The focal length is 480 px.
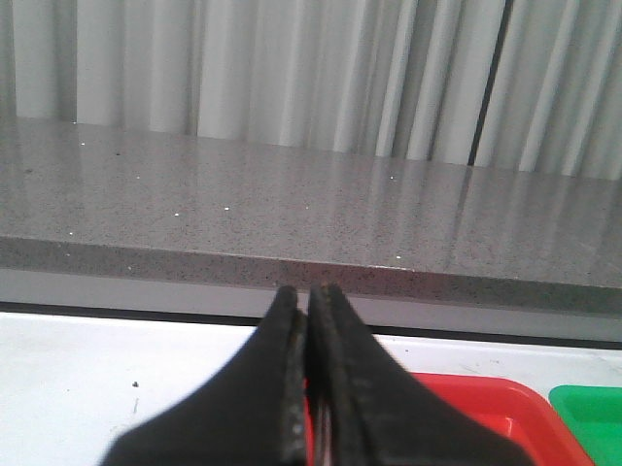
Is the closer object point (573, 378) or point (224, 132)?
point (573, 378)

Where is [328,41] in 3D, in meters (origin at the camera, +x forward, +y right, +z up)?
(1.150, 0.041, 0.410)

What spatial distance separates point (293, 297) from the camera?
4.53 inches

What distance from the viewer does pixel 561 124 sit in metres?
1.252

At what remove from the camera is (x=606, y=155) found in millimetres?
1297

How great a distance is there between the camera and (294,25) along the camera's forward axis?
1.094 m

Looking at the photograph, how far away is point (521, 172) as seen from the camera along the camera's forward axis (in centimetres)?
126.6

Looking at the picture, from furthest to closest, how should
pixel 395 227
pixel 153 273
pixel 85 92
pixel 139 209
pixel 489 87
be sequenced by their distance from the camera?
pixel 489 87 > pixel 85 92 > pixel 395 227 > pixel 139 209 > pixel 153 273

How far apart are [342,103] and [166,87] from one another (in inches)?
16.74

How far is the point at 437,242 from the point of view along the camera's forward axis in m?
0.688

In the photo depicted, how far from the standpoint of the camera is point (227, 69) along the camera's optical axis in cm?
112.3

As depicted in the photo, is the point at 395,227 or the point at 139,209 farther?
the point at 395,227

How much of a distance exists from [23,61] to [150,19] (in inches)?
11.79

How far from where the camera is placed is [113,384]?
47.4cm

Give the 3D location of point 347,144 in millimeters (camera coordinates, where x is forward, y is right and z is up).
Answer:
(1216, 91, 172)

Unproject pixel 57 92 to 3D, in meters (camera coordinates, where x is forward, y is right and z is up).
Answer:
(1.145, -0.605, 0.283)

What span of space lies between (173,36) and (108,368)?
84.5 cm

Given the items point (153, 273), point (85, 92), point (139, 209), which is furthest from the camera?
point (85, 92)

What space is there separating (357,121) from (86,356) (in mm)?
874

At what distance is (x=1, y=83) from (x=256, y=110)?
0.592 meters

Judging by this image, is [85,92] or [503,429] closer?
[503,429]

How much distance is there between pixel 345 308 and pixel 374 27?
1139 millimetres

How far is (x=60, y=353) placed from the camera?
0.508 meters
